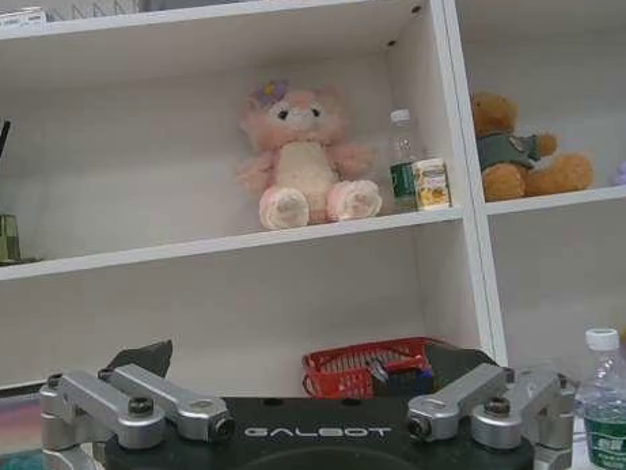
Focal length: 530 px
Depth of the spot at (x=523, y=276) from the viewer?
109.1 cm
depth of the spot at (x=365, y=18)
87.2 cm
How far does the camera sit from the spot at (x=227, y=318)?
99.9 cm
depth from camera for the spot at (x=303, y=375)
101.6 cm
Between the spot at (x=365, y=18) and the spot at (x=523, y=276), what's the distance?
59.2 cm
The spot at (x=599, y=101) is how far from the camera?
112.8 cm
